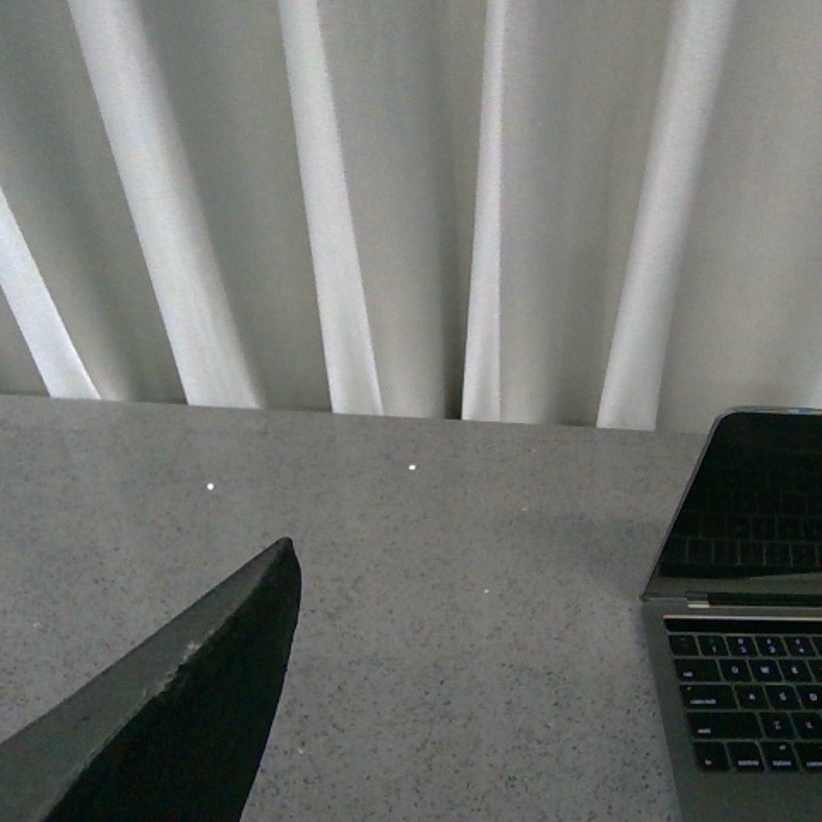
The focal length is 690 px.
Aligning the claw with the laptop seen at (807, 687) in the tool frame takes 16.6cm right and 27.1cm down.
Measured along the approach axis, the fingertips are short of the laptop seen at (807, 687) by 19.4cm.
